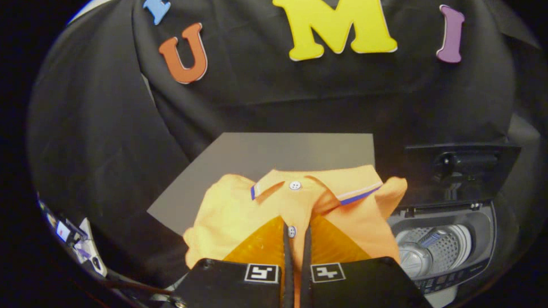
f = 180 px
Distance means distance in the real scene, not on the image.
the point at (280, 261) ↔ the point at (319, 71) distance - 636 millimetres
the point at (319, 71) observed depth - 559 millimetres
true distance the point at (388, 33) to the point at (431, 76) - 242 millimetres
the point at (431, 76) depth from viewpoint - 404 millimetres
the point at (388, 33) or the point at (280, 261) farther away - the point at (388, 33)
the point at (231, 130) distance from the point at (355, 35) - 728 millimetres
closer: the point at (355, 35) or the point at (272, 112) - the point at (355, 35)
